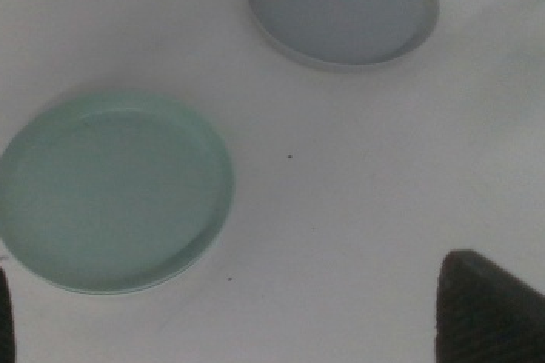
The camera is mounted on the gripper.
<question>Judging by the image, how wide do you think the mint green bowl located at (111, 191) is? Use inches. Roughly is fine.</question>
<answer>around 7 in</answer>
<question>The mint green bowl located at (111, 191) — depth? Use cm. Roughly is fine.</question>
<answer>around 57 cm</answer>
